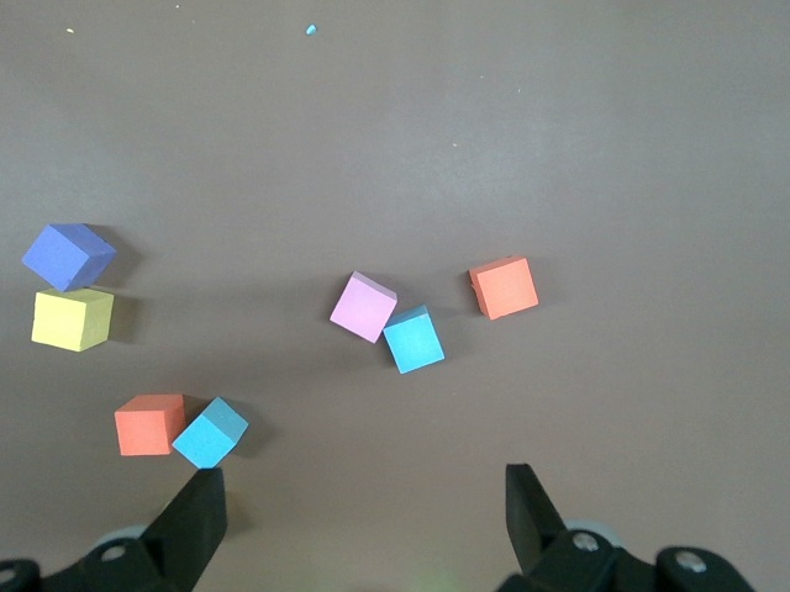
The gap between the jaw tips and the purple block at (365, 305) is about 41.2 cm.
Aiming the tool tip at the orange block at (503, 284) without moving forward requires 14.0 cm to the right and 2.9 cm up.
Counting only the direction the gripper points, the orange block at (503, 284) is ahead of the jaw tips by 41.0 cm.
